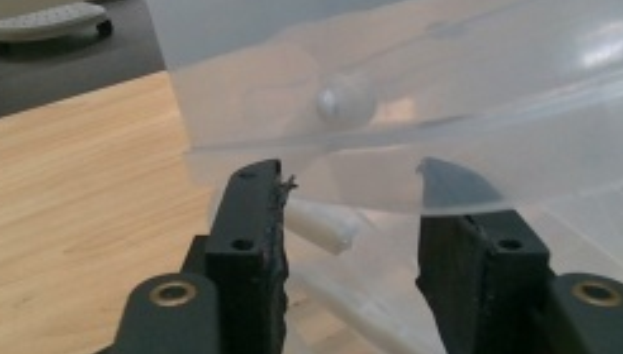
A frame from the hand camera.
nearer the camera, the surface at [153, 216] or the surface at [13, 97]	the surface at [153, 216]
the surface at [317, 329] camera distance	0.29m
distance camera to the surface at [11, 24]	1.68m
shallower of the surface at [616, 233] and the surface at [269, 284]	the surface at [269, 284]
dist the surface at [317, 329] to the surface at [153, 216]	0.14m
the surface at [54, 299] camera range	0.31m
